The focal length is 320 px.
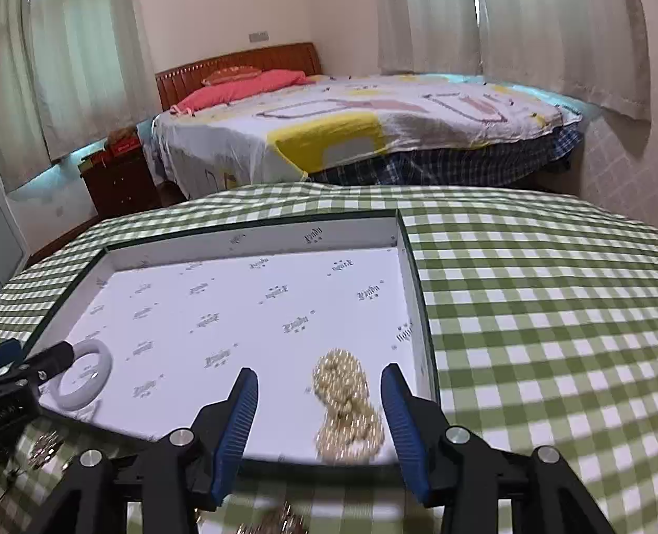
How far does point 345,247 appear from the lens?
0.932 ft

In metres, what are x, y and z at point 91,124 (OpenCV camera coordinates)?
(-1.627, -1.051, 1.615)

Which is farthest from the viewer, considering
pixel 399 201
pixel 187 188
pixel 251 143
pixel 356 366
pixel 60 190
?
pixel 60 190

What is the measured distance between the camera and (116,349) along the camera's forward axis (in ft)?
0.704

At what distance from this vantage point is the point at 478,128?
0.693 meters

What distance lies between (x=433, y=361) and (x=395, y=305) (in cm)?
8.1

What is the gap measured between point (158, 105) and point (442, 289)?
2364mm

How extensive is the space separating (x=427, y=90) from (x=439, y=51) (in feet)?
2.540

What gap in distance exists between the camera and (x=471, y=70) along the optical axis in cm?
132.9

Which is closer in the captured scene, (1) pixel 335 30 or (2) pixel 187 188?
(2) pixel 187 188

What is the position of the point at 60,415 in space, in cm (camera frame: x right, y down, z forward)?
(-16.3, 8.6, 12.6)

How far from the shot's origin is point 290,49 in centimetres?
224.7

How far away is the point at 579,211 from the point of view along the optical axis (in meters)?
0.329

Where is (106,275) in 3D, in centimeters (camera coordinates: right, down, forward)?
(-25.4, 0.4, 30.3)

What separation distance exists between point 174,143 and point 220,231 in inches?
47.89

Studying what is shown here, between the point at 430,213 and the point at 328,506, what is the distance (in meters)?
0.277

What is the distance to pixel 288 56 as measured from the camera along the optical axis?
7.407ft

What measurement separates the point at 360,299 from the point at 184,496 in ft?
0.620

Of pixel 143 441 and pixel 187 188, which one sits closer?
pixel 143 441

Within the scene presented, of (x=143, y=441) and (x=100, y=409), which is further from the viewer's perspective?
(x=100, y=409)

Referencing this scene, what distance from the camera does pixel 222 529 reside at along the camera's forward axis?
0.107 m

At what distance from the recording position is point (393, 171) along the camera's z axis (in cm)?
57.0

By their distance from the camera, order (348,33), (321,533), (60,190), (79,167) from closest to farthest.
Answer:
(321,533) → (79,167) → (60,190) → (348,33)
